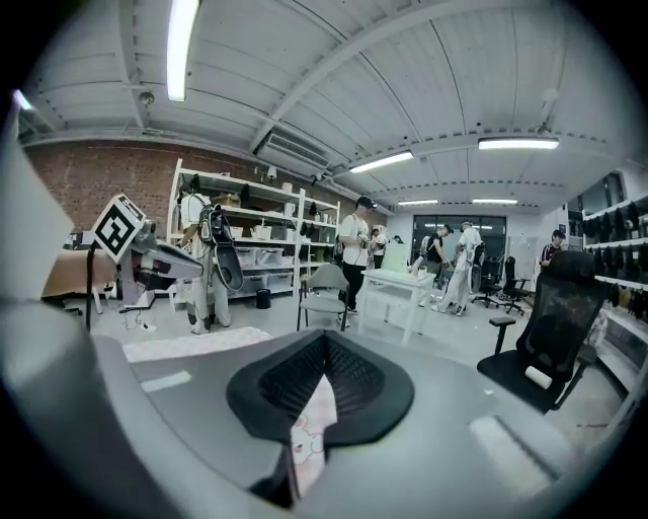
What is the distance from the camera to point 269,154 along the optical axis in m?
2.404

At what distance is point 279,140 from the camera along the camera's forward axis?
206.1 cm

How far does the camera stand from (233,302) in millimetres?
2149

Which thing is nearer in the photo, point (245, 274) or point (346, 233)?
point (346, 233)

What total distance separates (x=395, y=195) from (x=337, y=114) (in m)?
3.188

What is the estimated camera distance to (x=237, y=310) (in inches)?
76.09

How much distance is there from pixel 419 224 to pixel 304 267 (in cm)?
439.6

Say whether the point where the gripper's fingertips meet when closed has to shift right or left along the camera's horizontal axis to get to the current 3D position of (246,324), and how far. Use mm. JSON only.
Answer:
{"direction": "left", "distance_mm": 972}

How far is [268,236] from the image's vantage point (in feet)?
7.875

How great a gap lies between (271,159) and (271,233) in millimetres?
1515

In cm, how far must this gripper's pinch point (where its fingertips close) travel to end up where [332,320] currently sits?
207.1

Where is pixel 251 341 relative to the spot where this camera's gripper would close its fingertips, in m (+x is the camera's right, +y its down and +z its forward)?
(-0.248, 0.235, 0.340)

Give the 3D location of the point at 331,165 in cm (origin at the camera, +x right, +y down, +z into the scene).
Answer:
(10.3, -210.6, 328.2)

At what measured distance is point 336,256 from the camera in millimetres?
2097

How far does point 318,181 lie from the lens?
11.174 feet

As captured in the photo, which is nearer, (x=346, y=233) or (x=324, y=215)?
(x=346, y=233)

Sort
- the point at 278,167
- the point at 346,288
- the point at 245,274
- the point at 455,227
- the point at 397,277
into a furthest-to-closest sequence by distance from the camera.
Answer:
the point at 455,227, the point at 278,167, the point at 245,274, the point at 346,288, the point at 397,277

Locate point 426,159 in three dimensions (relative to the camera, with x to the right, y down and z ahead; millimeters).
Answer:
(1972, -1901, 2420)

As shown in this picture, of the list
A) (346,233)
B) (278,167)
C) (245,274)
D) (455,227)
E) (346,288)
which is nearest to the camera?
(346,288)

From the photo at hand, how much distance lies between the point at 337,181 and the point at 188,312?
4.389m

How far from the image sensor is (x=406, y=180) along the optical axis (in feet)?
11.689

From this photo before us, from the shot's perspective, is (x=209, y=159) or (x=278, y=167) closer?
(x=209, y=159)

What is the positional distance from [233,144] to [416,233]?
5847 mm

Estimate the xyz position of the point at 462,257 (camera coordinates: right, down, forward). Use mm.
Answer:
(2208, 39, 2024)

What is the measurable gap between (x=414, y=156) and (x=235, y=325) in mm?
3632

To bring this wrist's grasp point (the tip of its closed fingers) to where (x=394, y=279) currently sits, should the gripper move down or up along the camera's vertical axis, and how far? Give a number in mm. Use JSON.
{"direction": "down", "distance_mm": 156}

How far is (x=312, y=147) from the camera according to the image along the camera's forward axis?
249.4 centimetres
